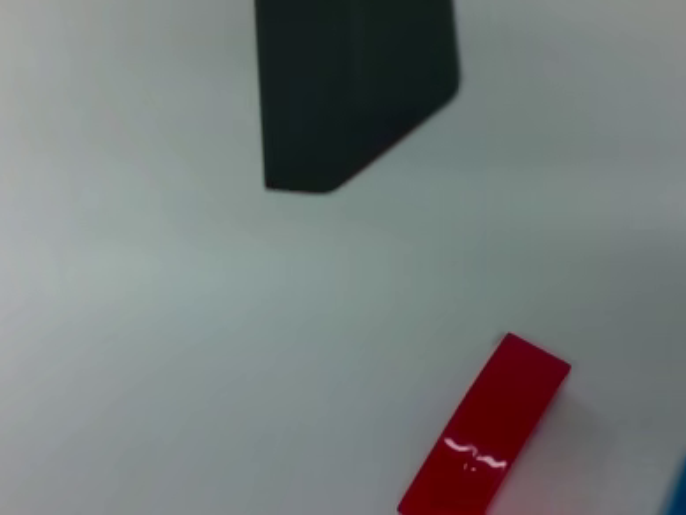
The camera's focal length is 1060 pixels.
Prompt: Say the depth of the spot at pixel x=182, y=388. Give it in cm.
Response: Close to 23 centimetres.

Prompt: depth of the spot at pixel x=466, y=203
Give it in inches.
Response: Close to 10 inches.

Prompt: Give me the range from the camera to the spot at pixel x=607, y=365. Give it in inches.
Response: The spot at pixel x=607, y=365 sits about 9 inches away.

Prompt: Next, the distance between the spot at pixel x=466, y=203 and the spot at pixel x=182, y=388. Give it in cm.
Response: It comes to 9 centimetres.

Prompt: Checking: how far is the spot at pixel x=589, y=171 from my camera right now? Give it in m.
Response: It's roughly 0.27 metres from the lens.

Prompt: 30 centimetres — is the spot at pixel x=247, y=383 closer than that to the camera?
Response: Yes

